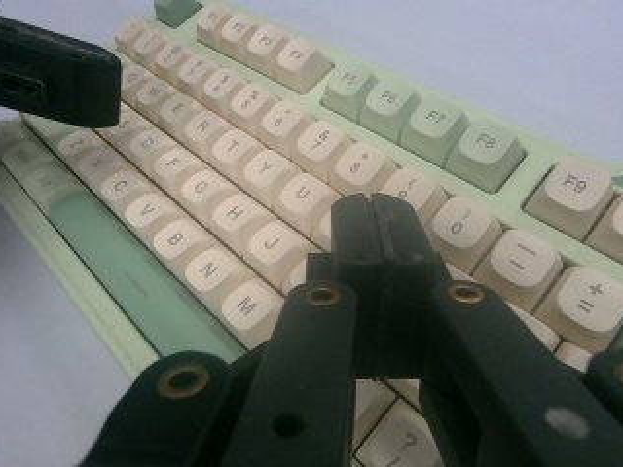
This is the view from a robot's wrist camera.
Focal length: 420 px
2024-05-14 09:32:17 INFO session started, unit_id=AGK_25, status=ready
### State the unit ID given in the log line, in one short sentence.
The unit ID is AGK_25.

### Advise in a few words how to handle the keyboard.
Press keys gently; lift by the case.

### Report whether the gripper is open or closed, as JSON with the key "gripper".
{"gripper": "closed"}

### For this image, is the spot at pixel (273, 88) less than 11 in away from the camera?
yep

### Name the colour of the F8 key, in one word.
Green

